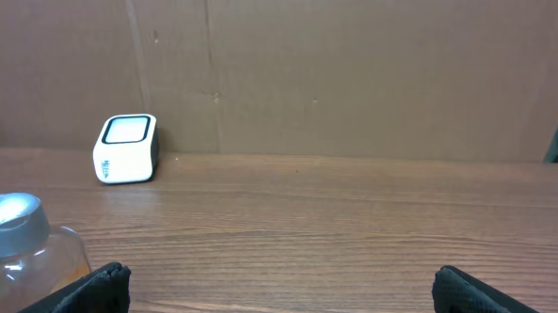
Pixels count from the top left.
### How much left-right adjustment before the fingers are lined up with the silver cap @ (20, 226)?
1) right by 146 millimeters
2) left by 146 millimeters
2

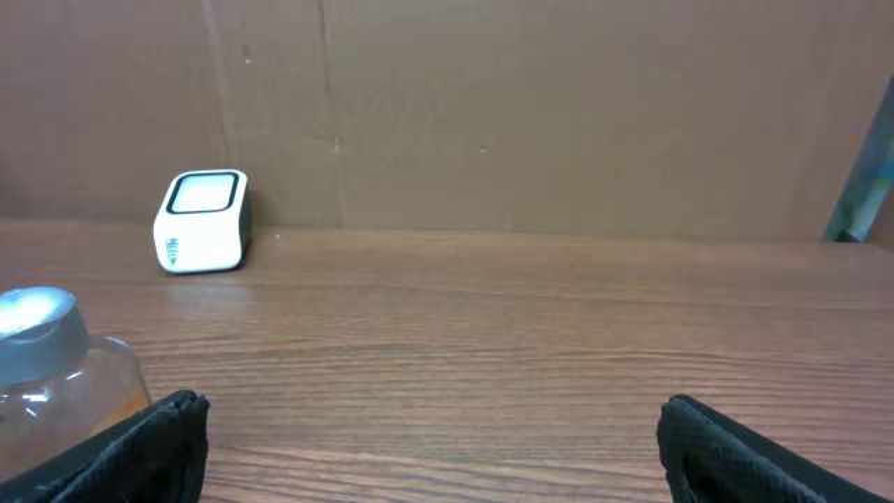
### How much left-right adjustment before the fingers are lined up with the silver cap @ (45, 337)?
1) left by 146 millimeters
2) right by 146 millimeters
1

